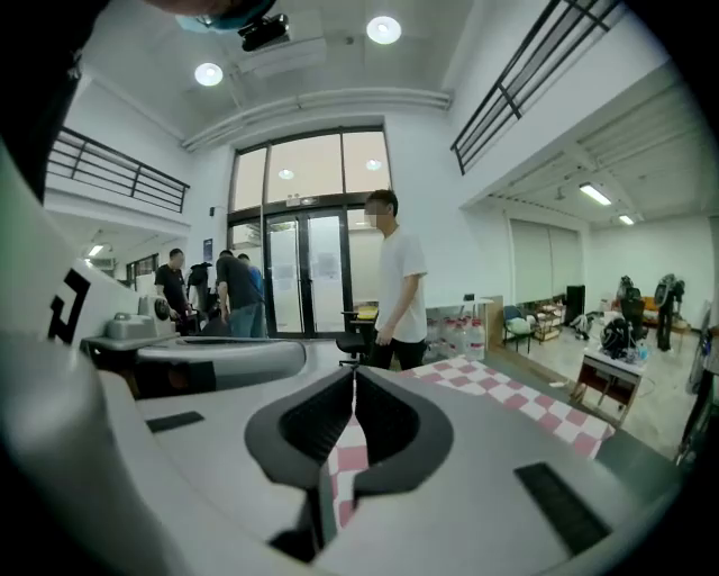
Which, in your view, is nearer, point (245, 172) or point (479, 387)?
point (479, 387)

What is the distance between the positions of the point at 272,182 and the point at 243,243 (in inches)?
56.42

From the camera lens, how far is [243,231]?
314.5 cm

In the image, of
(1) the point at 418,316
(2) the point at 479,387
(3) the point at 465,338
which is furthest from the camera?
(3) the point at 465,338

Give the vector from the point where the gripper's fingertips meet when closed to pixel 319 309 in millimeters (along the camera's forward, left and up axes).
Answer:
(3066, 728, -453)

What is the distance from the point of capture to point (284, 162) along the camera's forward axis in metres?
3.06

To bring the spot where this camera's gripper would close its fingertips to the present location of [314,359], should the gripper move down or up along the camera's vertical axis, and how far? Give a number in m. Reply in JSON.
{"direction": "down", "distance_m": 1.104}

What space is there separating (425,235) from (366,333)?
203.1cm

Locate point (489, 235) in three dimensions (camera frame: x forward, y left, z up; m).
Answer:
(2.747, -2.532, 0.921)

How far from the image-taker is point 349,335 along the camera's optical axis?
205.6cm

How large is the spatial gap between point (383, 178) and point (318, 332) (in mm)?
3303

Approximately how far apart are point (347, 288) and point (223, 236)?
9.503 feet

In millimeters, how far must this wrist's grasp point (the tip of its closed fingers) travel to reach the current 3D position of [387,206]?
1125

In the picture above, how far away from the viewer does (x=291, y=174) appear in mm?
3074

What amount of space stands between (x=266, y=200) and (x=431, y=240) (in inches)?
131.72

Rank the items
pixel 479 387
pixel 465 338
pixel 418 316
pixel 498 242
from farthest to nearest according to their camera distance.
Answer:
1. pixel 498 242
2. pixel 465 338
3. pixel 418 316
4. pixel 479 387

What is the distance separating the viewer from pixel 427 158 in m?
2.69

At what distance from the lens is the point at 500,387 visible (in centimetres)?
46.4

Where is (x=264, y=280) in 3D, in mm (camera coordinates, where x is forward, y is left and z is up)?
(3114, 1848, 53)

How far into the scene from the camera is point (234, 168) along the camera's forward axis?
2999 mm

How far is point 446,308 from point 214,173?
539.9cm

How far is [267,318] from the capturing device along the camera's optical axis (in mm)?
3164

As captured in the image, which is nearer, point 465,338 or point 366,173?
point 465,338

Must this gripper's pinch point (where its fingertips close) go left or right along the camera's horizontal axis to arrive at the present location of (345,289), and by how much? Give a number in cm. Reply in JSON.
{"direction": "left", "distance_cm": 22.9}

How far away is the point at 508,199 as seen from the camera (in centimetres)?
265.1

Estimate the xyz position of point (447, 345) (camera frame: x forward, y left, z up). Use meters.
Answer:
(2.173, -1.271, -0.888)

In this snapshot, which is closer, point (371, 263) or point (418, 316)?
point (418, 316)
